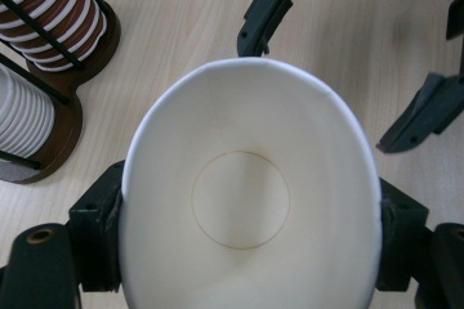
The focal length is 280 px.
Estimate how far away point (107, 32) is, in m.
0.273
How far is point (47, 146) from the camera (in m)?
0.249
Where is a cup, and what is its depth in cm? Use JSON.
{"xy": [246, 193], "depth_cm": 11.5}
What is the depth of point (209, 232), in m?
0.118
